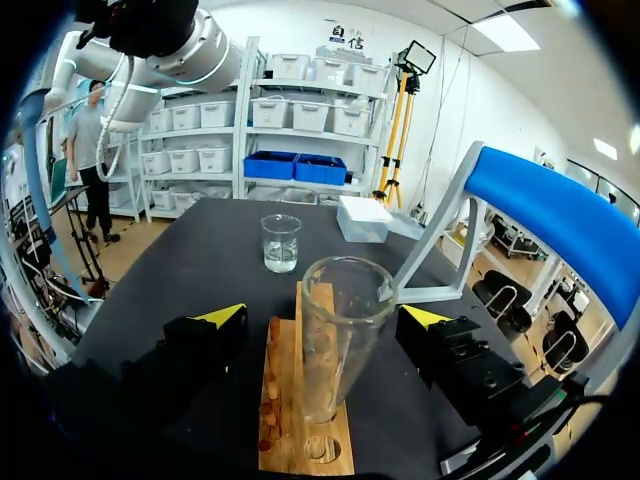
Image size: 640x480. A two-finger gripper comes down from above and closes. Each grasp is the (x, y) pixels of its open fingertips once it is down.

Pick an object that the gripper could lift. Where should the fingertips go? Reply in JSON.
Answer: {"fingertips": [[255, 238], [305, 239]]}

